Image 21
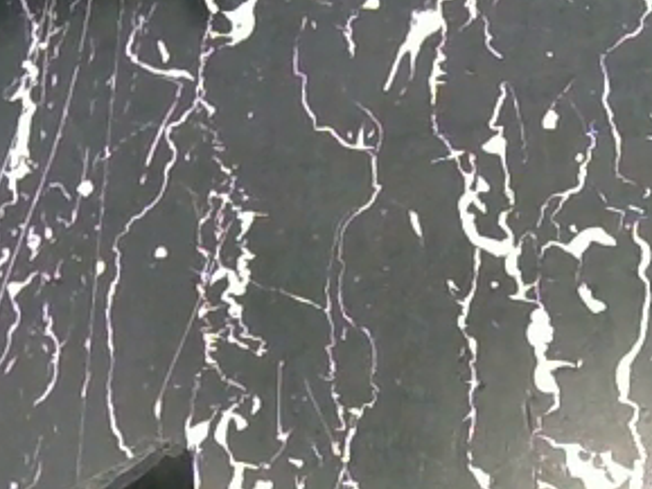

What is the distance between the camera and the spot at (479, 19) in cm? 33.6
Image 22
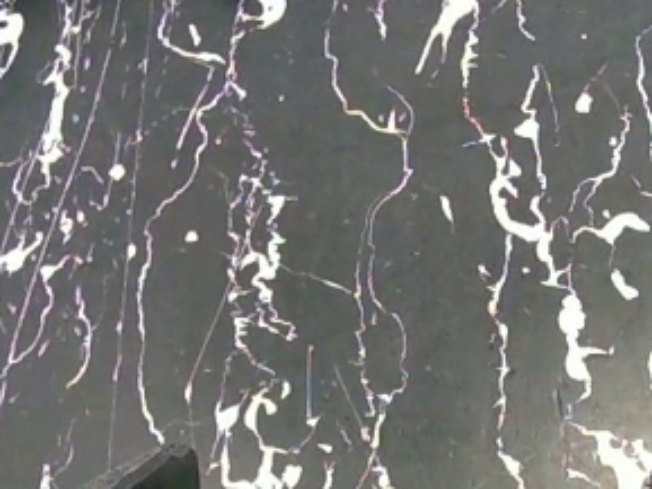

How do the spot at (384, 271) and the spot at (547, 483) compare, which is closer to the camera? spot at (547, 483)
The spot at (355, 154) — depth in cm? 33.7
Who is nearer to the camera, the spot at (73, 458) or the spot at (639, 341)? spot at (639, 341)
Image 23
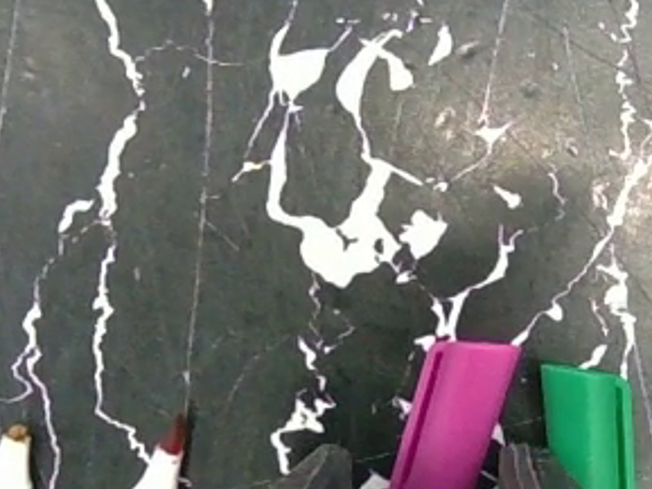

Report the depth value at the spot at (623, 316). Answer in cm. 14.3
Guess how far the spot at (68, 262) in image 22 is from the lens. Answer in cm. 37.6
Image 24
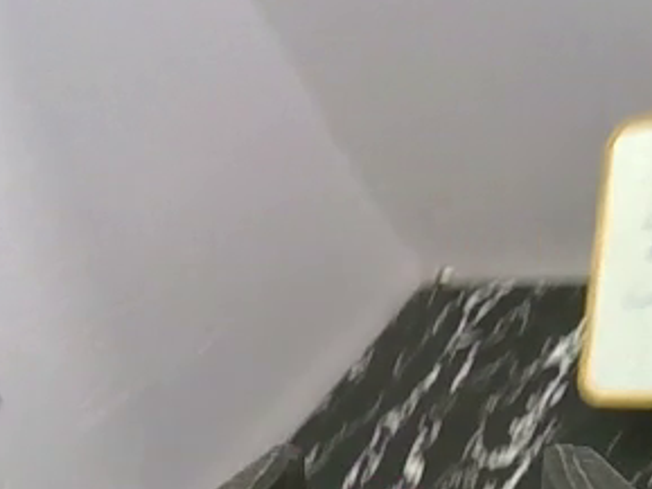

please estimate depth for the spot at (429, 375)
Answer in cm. 78.6
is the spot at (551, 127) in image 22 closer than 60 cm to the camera yes
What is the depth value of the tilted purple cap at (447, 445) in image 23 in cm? 14.0
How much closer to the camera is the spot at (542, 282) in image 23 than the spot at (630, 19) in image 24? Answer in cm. 48.0
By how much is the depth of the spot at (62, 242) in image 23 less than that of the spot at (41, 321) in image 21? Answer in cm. 20.3
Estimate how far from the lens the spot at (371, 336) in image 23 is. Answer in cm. 15.2
